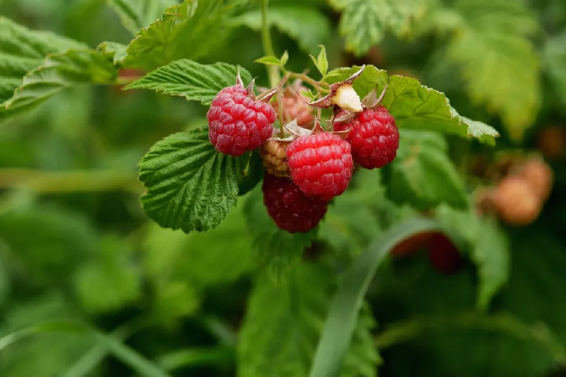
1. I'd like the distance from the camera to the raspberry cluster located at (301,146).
221 mm
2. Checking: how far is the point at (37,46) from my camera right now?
270 mm
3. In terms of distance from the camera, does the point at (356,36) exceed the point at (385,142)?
yes
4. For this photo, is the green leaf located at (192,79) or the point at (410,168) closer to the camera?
the green leaf located at (192,79)
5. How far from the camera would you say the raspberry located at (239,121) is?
215 mm
